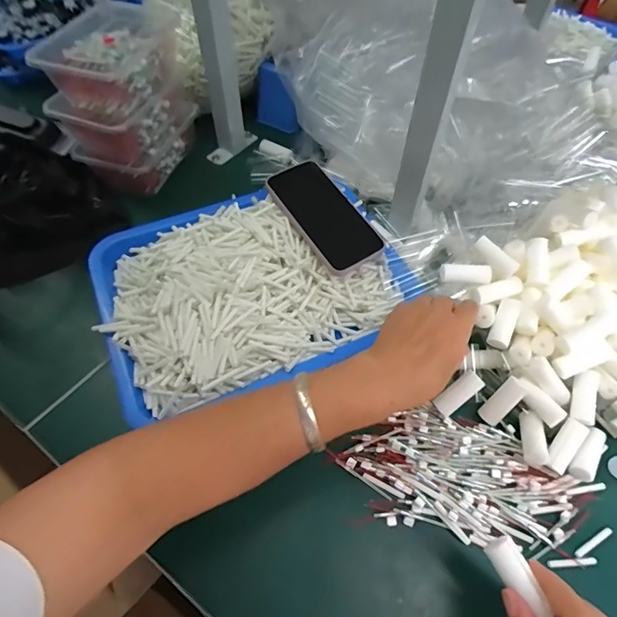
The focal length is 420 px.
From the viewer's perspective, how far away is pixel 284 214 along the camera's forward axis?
0.500 metres

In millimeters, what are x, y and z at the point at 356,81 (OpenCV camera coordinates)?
(61, -286, 515)

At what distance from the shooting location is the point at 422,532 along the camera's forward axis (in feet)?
1.181

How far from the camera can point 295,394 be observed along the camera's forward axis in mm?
322

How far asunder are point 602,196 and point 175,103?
1.828 feet

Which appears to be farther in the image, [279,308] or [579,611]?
[279,308]

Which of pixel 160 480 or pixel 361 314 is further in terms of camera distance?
pixel 361 314

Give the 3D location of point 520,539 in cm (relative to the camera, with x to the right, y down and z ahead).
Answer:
(18.2, 19.7, 35.8)

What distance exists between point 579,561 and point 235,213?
0.474 m

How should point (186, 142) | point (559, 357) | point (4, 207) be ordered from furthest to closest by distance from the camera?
point (186, 142), point (4, 207), point (559, 357)

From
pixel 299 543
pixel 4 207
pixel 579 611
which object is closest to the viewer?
pixel 579 611

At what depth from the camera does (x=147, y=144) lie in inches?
21.15

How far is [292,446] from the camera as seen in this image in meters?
0.319

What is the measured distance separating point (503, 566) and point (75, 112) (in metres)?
0.604

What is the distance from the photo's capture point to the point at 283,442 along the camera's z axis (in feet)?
1.038

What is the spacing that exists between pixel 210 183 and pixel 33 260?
0.822ft

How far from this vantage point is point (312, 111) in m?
0.542

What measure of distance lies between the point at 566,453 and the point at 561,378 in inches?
2.67

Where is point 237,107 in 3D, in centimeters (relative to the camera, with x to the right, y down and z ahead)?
(-10.1, -28.4, 58.5)

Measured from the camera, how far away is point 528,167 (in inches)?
20.78

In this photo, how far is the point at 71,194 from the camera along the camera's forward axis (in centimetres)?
50.1

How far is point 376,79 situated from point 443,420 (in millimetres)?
425

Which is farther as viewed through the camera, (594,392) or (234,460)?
(594,392)
